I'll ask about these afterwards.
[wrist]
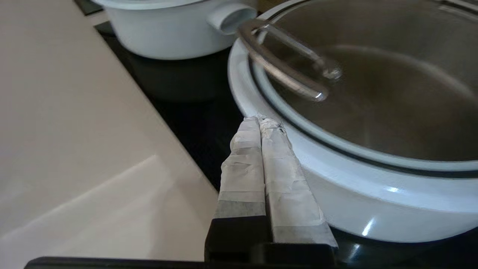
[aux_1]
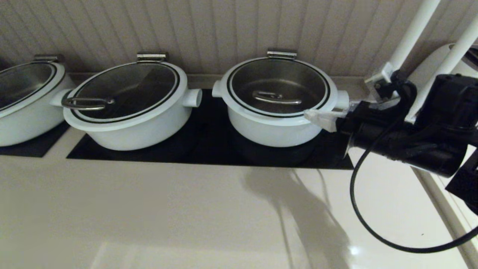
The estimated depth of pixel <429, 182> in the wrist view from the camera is 158 millimeters.
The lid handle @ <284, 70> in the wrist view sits 165 millimeters from the camera.
